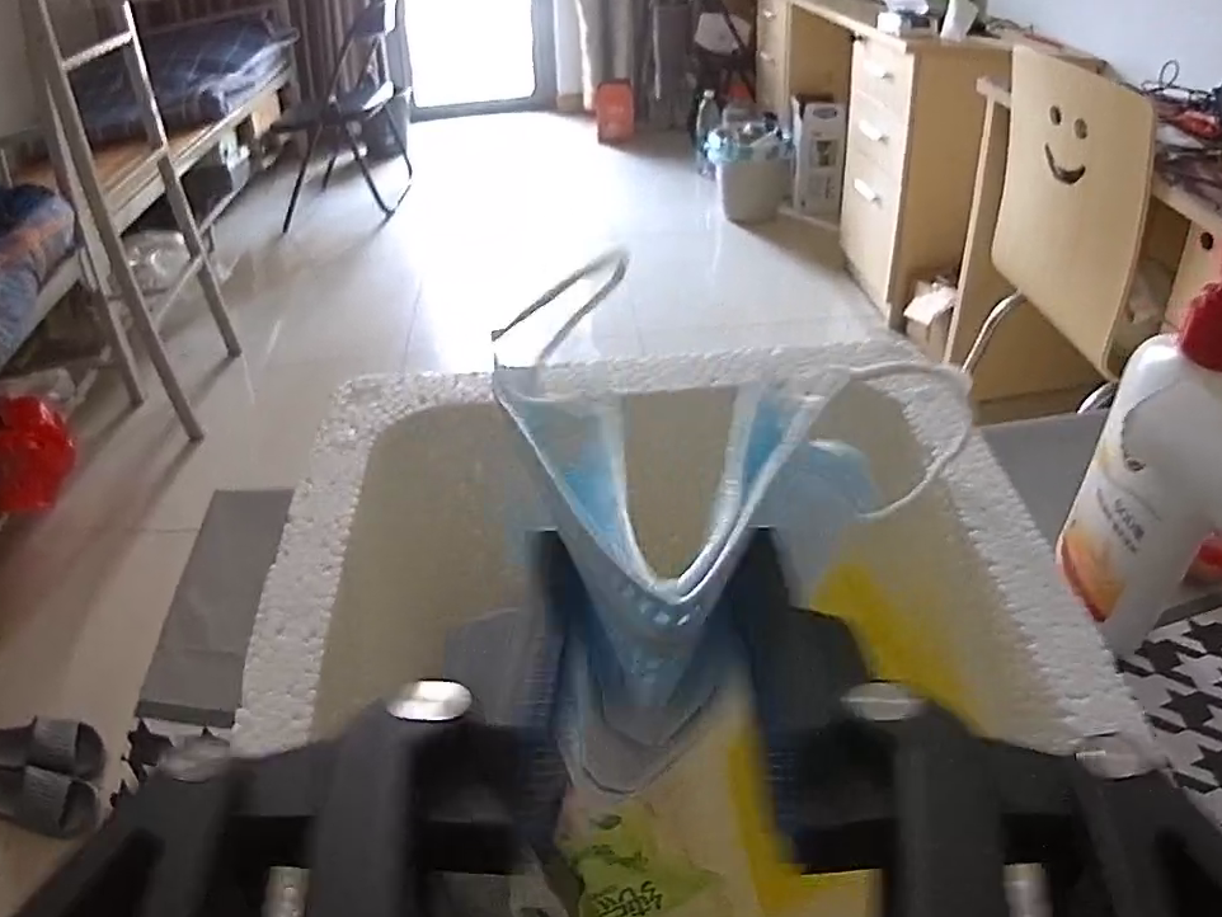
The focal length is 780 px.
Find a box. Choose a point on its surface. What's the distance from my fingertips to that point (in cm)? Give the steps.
Where the fingertips would meet: pixel (652, 555), depth ~ 13.1 cm
Box: pixel (819, 122), depth ~ 236.5 cm
Ahead = object depth - fingertip depth = 236.5 - 13.1 = 223.4 cm
Right of the fingertips ~ 52.6 cm
Down from the fingertips ~ -75.6 cm
Straight-line distance = sqrt(ahead**2 + right**2 + down**2) = sqrt(223.4**2 + 52.6**2 + (-75.6)**2) = 241.6 cm
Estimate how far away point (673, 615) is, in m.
0.097
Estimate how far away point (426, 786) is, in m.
0.067
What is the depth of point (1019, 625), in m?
0.140
